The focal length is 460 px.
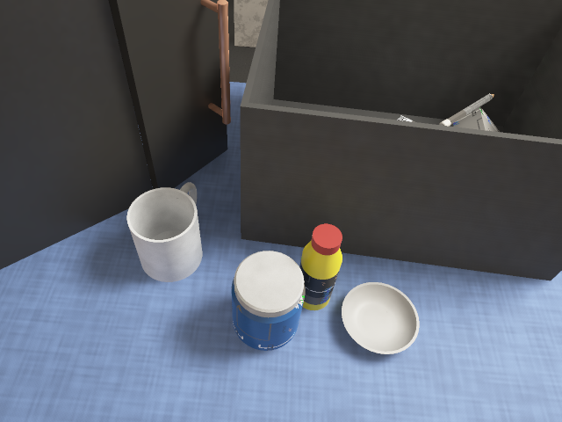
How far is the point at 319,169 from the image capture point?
482 millimetres

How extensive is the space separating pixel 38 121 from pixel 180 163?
20.4 centimetres

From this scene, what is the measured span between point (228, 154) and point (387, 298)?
1.043ft

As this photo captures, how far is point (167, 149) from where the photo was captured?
1.914ft

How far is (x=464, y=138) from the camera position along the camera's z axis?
430mm

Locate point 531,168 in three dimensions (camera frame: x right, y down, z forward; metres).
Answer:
(0.242, -0.041, 0.449)

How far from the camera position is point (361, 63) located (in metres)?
0.71

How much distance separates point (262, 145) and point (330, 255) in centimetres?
13.1

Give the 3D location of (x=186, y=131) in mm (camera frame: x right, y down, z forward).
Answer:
(-125, -105, 594)

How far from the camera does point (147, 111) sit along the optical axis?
518 millimetres

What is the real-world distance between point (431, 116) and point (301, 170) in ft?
1.26

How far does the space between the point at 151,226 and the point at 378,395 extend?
0.33 metres

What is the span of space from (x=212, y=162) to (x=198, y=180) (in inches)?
1.65

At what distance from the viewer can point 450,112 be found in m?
0.76

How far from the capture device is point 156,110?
20.83 inches

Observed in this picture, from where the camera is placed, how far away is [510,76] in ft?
2.30

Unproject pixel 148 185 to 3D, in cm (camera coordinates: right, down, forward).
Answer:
(-18.0, -3.5, 61.3)

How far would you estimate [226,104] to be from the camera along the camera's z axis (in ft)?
1.88
